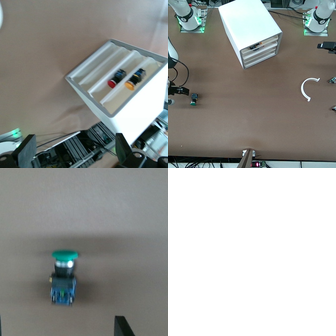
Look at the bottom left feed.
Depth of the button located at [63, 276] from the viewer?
Approximately 28.7 cm.
